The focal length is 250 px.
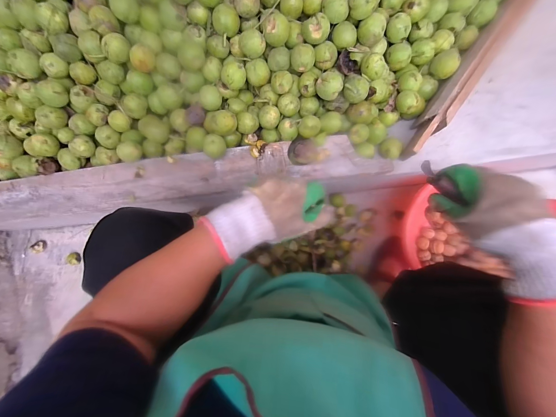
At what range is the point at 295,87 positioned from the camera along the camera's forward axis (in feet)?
1.628

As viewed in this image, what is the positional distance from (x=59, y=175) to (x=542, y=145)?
1.007 metres

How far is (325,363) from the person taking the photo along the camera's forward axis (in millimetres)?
198

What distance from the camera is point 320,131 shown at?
1.645 ft

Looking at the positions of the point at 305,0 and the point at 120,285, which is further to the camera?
the point at 305,0

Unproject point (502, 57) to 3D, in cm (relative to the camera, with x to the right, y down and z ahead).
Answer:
(48.0, -32.2, 54.2)

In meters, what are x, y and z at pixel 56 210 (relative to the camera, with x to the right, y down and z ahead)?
(-0.454, 0.005, 0.520)

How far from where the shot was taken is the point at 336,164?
1.638 feet

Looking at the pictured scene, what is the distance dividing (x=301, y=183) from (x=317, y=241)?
15.62 inches

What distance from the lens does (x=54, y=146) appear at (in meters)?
0.493

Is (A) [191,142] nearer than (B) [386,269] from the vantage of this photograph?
Yes

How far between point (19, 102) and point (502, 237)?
2.567ft

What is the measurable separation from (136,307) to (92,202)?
1.226 feet

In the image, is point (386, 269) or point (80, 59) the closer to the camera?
point (80, 59)

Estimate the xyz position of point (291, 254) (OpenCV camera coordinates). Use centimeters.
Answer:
(3.8, 12.7, 70.4)

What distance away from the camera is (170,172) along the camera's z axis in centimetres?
50.8

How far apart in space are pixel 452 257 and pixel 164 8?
0.873 m

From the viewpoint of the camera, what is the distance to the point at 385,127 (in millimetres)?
525

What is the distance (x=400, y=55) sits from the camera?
0.497 metres

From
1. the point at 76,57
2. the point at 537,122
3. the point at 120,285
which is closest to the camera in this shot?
the point at 120,285

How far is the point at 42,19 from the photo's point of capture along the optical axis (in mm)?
419

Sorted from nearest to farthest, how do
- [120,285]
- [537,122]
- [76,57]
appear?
[120,285] < [76,57] < [537,122]

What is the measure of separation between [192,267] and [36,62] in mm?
506
